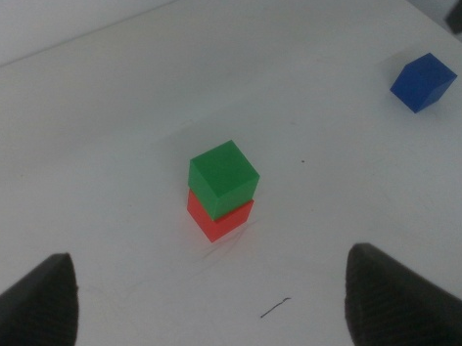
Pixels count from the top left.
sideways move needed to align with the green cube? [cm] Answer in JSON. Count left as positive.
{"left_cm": -1.8}

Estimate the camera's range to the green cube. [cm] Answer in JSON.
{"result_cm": 41.7}

